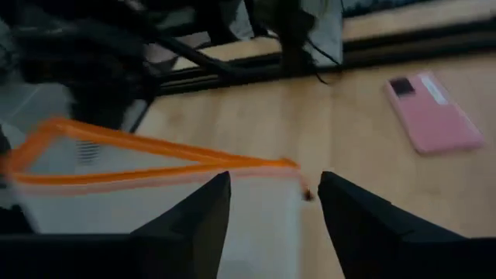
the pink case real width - 76 millimeters.
